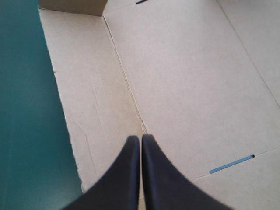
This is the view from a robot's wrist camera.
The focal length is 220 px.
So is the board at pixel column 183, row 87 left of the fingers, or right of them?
right
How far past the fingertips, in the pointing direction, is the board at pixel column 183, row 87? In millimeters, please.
191
